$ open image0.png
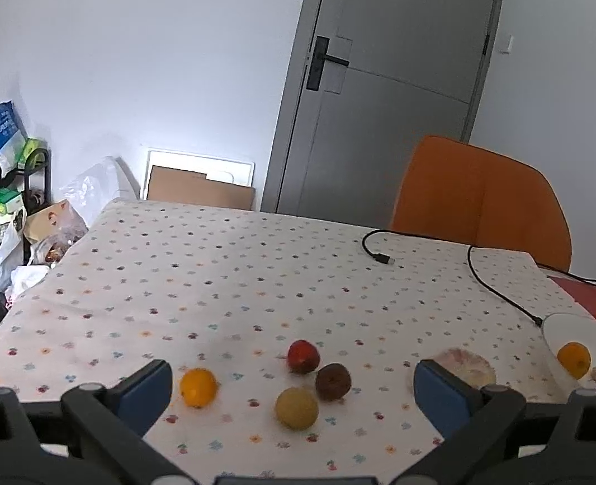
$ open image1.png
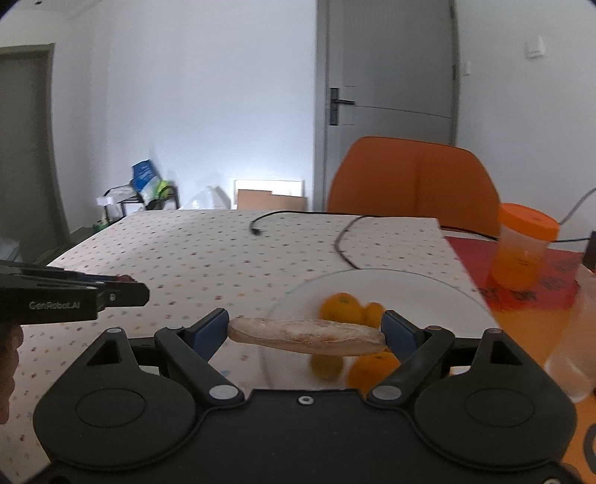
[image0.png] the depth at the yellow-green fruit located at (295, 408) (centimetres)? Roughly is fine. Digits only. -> 24
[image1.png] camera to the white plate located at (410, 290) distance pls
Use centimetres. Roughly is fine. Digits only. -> 27
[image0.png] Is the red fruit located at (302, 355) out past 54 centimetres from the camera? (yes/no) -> No
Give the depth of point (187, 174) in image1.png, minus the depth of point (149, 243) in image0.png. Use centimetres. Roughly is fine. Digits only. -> 136
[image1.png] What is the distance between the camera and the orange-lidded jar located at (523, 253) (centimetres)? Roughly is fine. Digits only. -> 29
